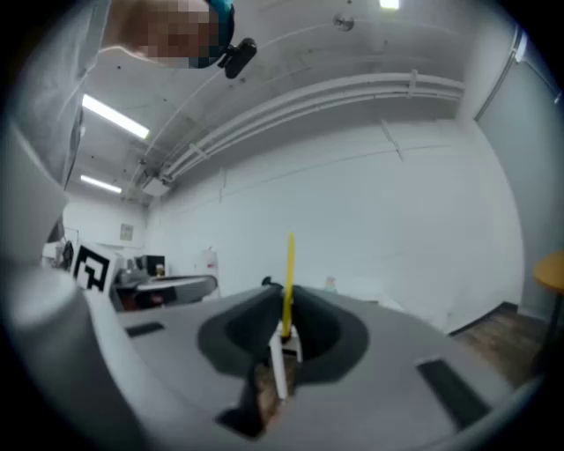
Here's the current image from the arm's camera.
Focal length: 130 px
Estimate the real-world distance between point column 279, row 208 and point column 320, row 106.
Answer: 1.28 meters
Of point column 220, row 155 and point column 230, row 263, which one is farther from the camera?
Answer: point column 220, row 155
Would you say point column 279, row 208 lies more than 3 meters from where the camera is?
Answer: no
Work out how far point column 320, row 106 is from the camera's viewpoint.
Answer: 1.19 meters
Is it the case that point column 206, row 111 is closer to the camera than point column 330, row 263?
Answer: no
